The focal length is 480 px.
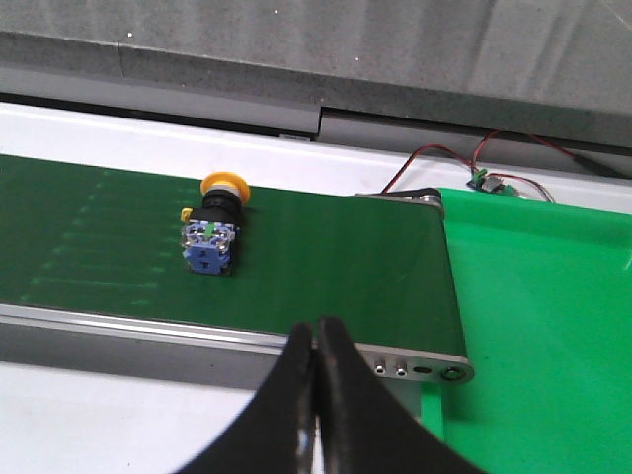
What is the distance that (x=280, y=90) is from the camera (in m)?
0.528

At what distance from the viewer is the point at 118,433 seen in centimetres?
32.0

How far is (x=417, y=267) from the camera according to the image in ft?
1.181

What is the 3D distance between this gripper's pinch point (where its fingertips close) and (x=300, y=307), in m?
0.210

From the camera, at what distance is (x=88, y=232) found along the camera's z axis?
13.85 inches

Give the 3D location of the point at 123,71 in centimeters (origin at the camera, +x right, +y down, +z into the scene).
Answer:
(-21.2, -16.8, 52.7)

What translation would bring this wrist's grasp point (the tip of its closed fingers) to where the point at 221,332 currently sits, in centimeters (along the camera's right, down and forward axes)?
(-6.3, 3.6, 19.3)

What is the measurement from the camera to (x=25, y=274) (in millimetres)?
320

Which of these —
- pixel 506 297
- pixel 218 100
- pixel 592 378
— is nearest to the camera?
pixel 592 378

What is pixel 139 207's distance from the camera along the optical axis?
1.233 feet

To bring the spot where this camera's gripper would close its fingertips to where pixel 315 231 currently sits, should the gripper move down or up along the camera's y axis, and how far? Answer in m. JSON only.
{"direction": "up", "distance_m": 0.028}

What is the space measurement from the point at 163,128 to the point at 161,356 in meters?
0.312

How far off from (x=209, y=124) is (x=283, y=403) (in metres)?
0.542

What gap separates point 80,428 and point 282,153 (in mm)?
340

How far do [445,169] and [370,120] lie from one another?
10.3 cm

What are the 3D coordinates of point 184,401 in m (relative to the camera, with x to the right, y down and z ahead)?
(-0.095, 0.122, 0.340)

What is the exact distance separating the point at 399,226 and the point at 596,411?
0.195 m

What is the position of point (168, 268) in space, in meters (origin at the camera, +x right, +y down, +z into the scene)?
(-0.105, 0.029, 0.337)

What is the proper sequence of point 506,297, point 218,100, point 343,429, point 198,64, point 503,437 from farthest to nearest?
point 218,100
point 198,64
point 506,297
point 503,437
point 343,429

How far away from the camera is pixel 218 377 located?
0.351 meters

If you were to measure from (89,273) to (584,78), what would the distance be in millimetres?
557

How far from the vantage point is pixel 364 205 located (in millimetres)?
405

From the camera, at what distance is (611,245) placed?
483mm

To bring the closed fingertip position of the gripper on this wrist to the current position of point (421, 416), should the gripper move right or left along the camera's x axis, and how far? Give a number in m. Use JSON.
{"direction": "right", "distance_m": 0.066}

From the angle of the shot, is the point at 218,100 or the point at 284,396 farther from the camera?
the point at 218,100

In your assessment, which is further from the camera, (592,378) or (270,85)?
(270,85)

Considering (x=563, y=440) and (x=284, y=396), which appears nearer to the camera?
(x=284, y=396)
